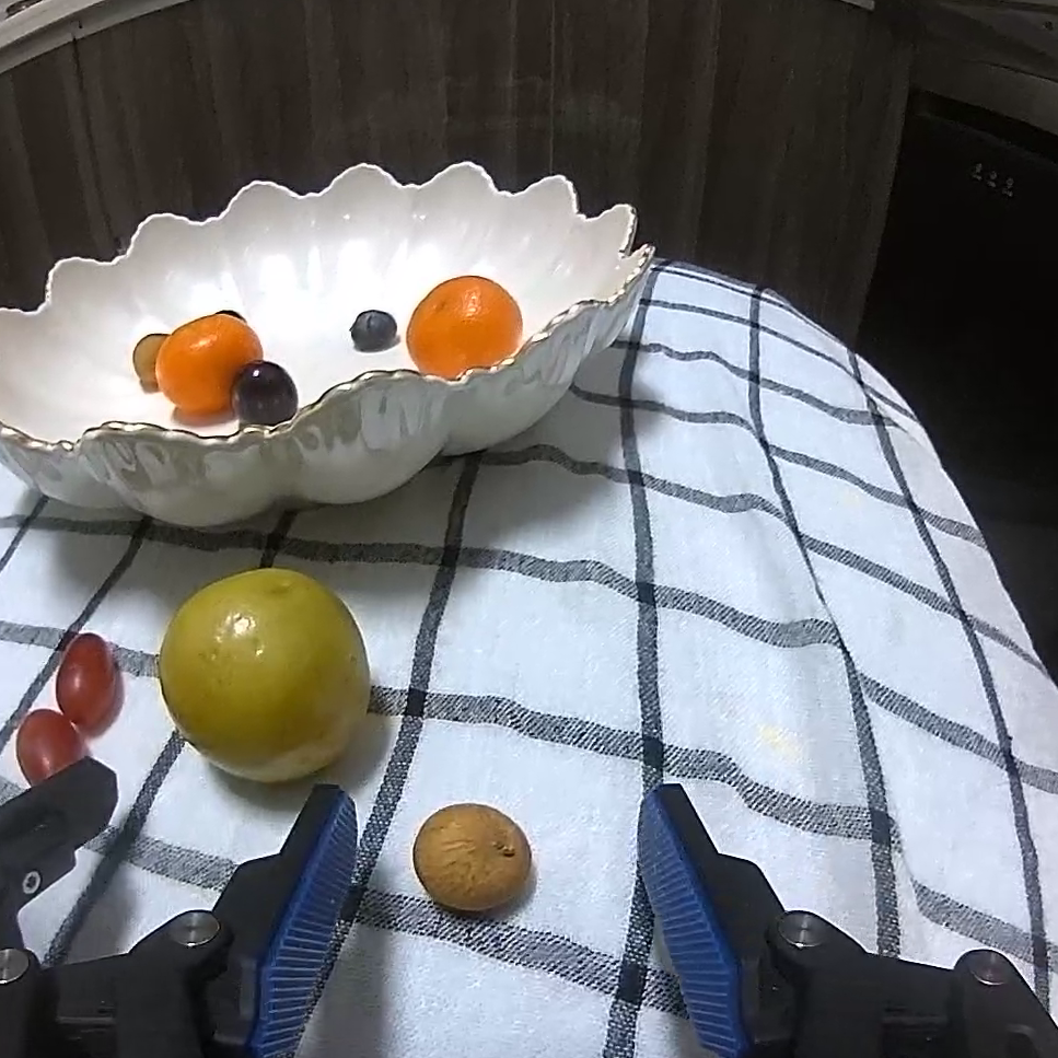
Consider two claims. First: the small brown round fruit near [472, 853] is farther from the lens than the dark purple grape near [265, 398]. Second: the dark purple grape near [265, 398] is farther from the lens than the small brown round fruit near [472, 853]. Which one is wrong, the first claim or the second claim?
The first claim.
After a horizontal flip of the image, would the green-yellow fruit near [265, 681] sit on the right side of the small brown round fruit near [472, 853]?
Yes.
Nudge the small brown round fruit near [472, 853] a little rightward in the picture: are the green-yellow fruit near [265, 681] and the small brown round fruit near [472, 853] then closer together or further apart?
Further apart.
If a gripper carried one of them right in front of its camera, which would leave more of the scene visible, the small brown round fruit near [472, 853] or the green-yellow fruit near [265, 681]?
The small brown round fruit.
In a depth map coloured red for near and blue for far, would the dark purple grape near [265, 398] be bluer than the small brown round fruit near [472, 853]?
Yes.
